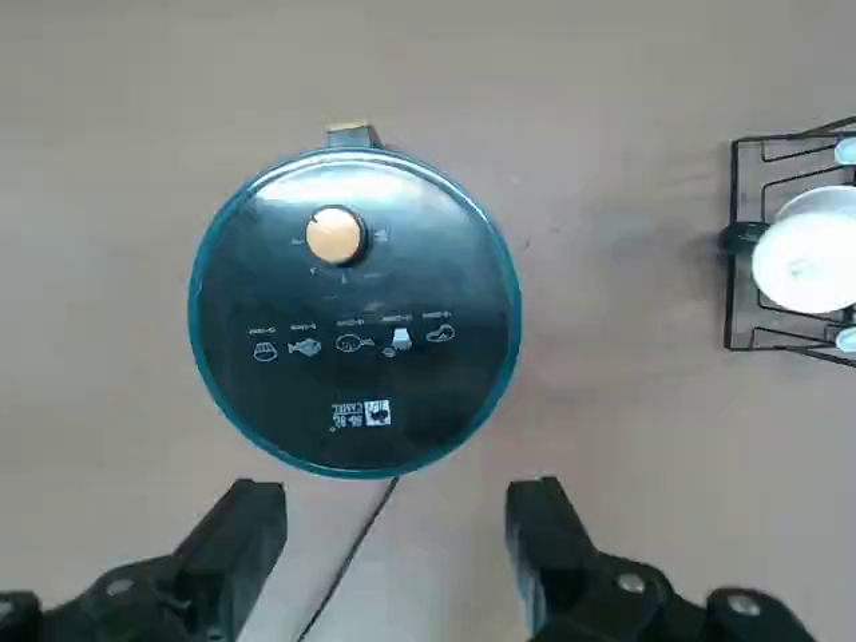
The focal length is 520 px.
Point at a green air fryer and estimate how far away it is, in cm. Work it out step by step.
Position in the image: (355, 313)
Edge pixels: (234, 194), (473, 432)
Size in pixels = sqrt((473 - 234)**2 + (432 - 194)**2) = 337 px
Physical size ~ 20.8 cm
Depth = focal length * physical size / size in pixels = 520 * 20.8 / 337 = 32.1 cm
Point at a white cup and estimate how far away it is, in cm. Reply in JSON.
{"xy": [807, 257], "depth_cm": 42.8}
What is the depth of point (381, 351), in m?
0.322
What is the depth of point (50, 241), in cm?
58.2
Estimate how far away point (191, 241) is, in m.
0.577
